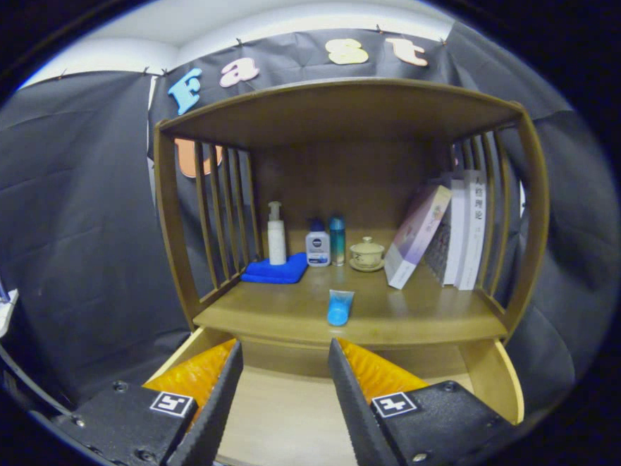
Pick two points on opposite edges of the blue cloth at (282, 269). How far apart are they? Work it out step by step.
True size ≈ 16.5 cm
Edge pixels: (241, 278), (307, 265)
Size in pixels = √((307 - 241)² + (278 - 265)²) = 67 px
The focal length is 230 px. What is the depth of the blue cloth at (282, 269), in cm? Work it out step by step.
Depth = focal length · true size / size in pixels = 230 · 16.5 / 67 = 56.6 cm
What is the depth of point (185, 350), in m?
0.30
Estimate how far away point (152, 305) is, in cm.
103.1
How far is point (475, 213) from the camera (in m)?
0.31
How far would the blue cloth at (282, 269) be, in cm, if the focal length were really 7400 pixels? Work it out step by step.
Depth = focal length · true size / size in pixels = 7400 · 16.5 / 67 = 1822.4 cm
